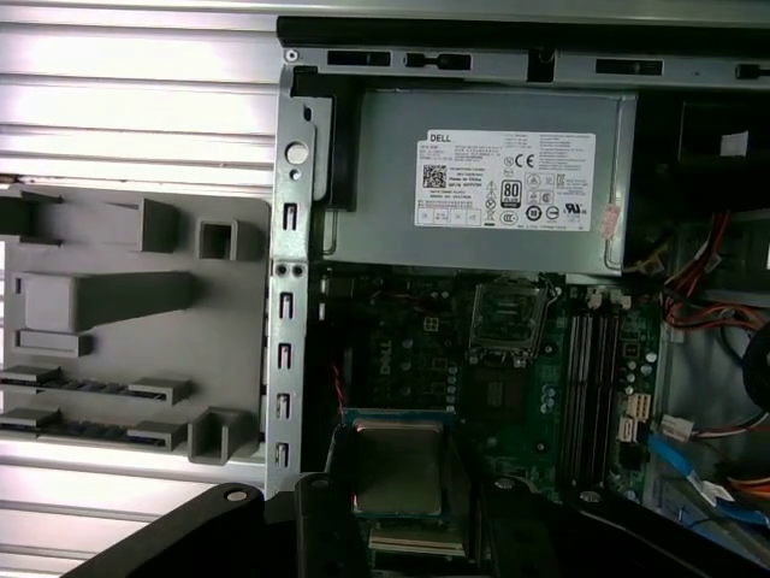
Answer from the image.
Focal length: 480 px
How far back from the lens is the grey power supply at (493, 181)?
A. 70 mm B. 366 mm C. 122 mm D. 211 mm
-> D
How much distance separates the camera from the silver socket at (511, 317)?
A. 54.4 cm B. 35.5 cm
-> B
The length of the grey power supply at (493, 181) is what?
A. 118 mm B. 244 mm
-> A
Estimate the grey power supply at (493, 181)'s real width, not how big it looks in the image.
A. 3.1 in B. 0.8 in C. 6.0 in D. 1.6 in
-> A
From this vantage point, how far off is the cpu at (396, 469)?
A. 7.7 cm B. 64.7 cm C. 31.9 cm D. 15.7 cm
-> D
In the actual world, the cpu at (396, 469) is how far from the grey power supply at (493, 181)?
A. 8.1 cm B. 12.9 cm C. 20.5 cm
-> B
